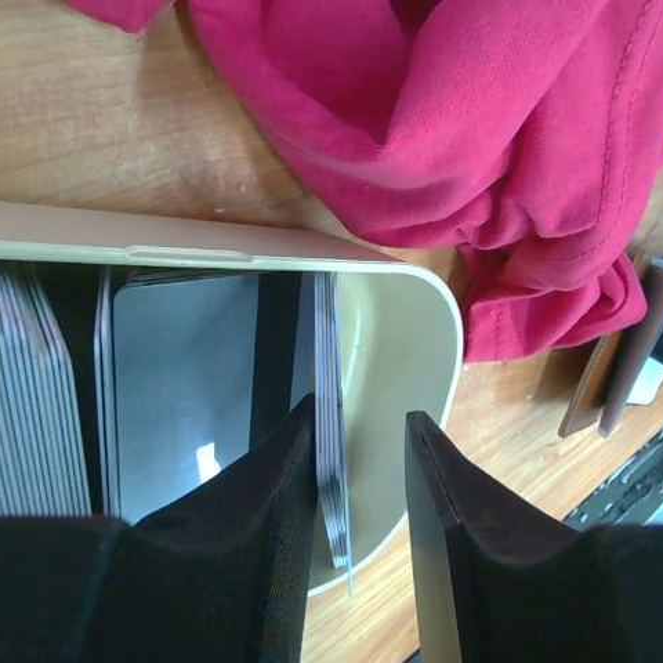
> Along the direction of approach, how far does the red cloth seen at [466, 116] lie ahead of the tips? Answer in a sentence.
Along where the gripper points, the separation between its tips and the red cloth seen at [466, 116] is 0.028m.
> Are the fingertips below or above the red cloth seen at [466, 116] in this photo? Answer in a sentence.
The fingertips appear below the red cloth seen at [466, 116] in the photo.
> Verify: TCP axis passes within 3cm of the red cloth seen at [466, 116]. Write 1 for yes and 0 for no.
0
